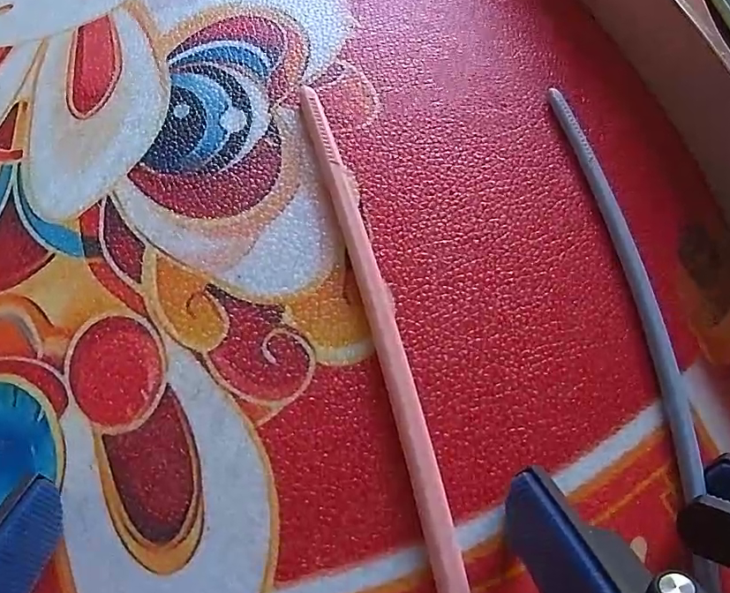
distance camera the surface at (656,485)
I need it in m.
About 0.124 m

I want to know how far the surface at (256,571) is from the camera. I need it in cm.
About 10.5 cm

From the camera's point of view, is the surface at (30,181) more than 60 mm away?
Yes

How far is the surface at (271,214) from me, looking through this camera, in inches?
About 5.4 in

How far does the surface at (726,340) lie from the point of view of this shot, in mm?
About 144 mm

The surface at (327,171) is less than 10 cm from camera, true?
No

